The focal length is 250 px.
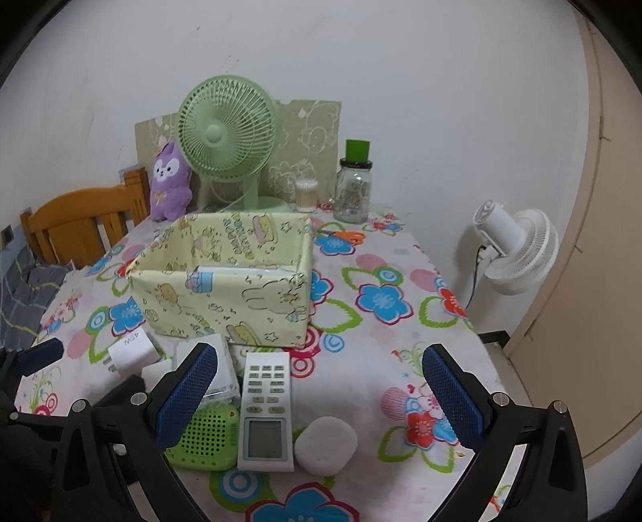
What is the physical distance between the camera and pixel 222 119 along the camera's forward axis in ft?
1.120

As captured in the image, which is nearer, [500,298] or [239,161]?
[239,161]

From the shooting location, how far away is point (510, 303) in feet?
3.194

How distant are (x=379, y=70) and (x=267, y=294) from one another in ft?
2.044

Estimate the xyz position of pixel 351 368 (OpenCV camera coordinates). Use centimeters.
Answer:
(3.4, 9.9, 24.8)

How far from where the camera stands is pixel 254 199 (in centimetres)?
54.2

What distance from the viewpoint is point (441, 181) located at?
63.5 centimetres

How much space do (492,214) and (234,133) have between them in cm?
62.8

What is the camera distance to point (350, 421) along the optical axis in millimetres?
198

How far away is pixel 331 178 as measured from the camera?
63.3cm

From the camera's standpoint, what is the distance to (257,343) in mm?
259

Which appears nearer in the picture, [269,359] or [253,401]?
[253,401]

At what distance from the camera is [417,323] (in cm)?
30.4

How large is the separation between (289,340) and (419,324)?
0.558 ft

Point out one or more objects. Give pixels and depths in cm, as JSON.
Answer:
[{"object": "white remote", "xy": [266, 408], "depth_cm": 18.7}, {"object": "white pebble-shaped case", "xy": [325, 439], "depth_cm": 16.8}]

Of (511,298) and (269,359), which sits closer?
(269,359)

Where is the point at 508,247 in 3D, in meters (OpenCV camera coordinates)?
(0.536, -0.080, 0.544)

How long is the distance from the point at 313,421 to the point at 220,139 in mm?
440
